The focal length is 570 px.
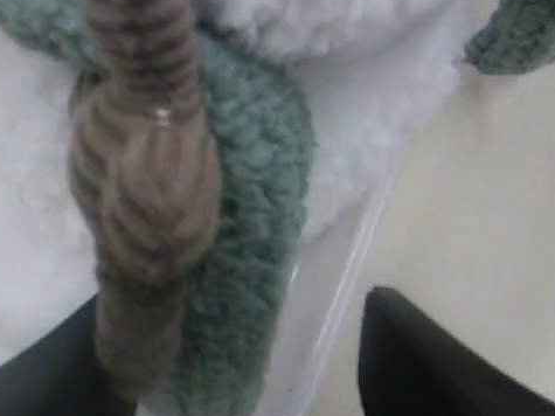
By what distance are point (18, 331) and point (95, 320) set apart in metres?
0.120

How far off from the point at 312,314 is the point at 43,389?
143mm

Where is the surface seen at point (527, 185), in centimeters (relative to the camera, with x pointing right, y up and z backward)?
(10.1, 0.9, -23.8)

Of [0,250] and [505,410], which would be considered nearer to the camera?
[505,410]

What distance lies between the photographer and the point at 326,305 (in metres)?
0.211

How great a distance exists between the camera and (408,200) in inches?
9.09

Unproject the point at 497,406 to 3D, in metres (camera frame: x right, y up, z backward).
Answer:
(0.028, -0.025, -0.075)

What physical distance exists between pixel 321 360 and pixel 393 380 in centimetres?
10.9

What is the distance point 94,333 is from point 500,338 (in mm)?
173

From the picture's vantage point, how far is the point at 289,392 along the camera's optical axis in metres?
0.203

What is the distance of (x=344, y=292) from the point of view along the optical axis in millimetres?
214

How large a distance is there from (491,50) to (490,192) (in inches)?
2.35

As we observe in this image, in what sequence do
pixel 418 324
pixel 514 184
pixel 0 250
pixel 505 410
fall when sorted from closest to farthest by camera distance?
1. pixel 505 410
2. pixel 418 324
3. pixel 0 250
4. pixel 514 184

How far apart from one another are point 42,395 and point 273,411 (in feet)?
0.457

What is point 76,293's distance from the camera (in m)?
0.202

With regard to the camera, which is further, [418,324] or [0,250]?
[0,250]

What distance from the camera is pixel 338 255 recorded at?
21.7 cm

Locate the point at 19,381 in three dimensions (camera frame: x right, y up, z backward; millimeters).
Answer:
(-34, -23, -76)

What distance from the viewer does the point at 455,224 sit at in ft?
0.757

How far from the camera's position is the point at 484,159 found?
0.239 meters

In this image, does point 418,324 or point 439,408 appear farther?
point 418,324

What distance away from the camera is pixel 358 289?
21.6cm

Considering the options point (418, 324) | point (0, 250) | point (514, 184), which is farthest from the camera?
point (514, 184)
